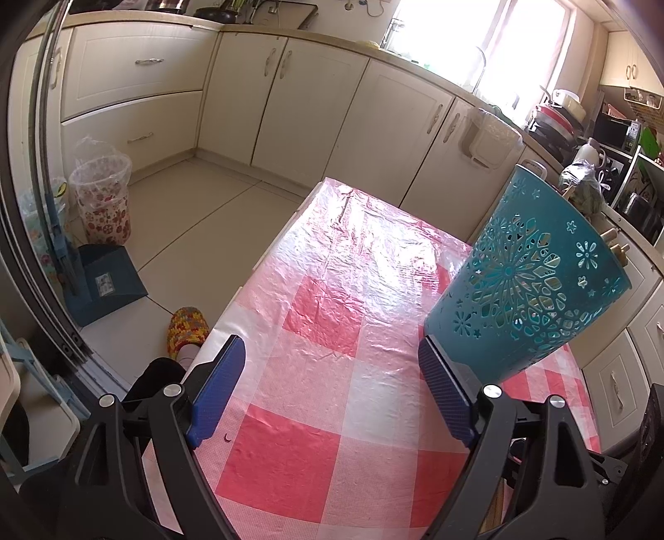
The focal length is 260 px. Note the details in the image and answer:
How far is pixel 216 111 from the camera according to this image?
105.8 cm

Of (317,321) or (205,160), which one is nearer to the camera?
(317,321)

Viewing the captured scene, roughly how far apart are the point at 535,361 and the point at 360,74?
1.106 metres

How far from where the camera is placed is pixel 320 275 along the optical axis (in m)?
0.226

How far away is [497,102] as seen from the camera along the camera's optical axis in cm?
113.7

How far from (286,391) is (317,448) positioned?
0.041 meters

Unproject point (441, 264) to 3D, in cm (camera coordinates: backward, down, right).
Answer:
(-33.0, -0.6, 15.4)

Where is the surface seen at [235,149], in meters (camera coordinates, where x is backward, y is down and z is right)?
(-1.175, -0.627, -0.497)

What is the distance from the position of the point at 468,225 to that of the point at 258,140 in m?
1.103

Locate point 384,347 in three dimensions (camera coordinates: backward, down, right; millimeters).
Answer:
(-196, 63, 44)

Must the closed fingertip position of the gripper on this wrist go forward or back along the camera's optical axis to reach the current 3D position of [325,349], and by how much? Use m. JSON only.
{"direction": "forward", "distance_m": 0.045}

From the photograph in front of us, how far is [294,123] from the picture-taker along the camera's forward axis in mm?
1024

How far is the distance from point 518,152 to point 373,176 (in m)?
0.703

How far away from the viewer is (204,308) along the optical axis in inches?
26.25

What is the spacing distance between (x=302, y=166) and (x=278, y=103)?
13.33 inches

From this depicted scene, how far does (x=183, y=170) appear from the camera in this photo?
112.0 cm

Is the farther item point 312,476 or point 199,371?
point 312,476

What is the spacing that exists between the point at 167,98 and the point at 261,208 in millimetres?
730

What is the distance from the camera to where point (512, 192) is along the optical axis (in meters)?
0.143

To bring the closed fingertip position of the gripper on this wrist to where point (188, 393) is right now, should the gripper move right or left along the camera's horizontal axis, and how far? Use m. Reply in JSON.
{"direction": "left", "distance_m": 0.048}

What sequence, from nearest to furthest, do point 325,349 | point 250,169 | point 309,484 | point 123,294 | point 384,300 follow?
point 309,484, point 325,349, point 384,300, point 123,294, point 250,169

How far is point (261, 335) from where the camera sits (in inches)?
6.41

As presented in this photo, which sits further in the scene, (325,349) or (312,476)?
(325,349)

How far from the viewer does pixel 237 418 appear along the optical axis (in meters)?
0.117

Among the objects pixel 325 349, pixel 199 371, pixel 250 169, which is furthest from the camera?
pixel 250 169

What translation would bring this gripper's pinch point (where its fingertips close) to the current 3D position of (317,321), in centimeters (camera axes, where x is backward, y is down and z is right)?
(-6.0, 0.5, -0.9)

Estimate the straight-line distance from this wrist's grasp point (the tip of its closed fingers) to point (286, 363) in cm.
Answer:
4.6
